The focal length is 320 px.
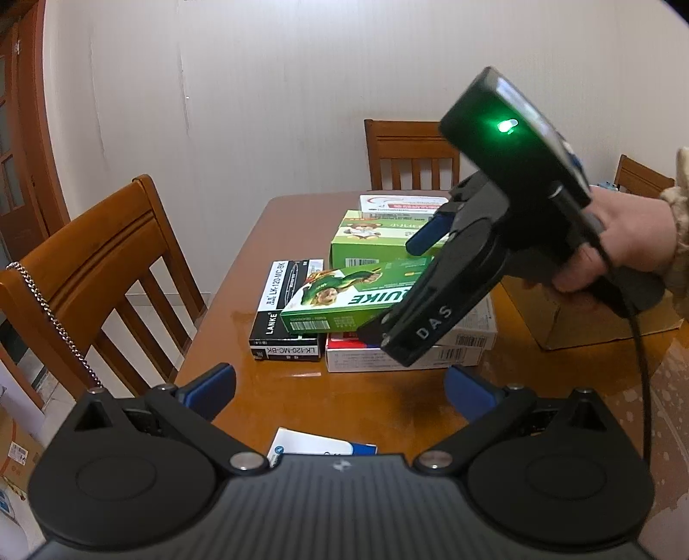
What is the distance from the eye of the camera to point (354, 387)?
24.0 centimetres

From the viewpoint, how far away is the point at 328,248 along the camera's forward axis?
40.5 centimetres

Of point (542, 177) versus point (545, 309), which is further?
point (545, 309)

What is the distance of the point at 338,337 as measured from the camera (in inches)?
9.56

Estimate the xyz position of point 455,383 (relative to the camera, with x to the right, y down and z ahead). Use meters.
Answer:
(0.045, 0.042, 0.121)

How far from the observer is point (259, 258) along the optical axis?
391 mm

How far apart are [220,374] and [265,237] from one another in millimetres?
346

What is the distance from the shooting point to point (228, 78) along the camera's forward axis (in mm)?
1007

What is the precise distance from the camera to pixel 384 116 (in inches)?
43.40

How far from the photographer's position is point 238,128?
3.630ft

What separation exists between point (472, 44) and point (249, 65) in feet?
2.837

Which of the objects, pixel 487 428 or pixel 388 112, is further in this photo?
pixel 388 112

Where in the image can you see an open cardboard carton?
[603,319]

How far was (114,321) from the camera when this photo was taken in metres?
1.385

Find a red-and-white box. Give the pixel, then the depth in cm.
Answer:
(366,358), 23.9 cm

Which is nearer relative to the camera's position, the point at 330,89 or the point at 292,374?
the point at 292,374

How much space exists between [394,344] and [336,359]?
9.5cm

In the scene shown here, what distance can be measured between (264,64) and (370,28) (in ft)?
1.382

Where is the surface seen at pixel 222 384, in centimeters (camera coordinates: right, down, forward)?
(-4.8, 4.1, 11.5)

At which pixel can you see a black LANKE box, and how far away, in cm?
(269,326), 26.3 cm
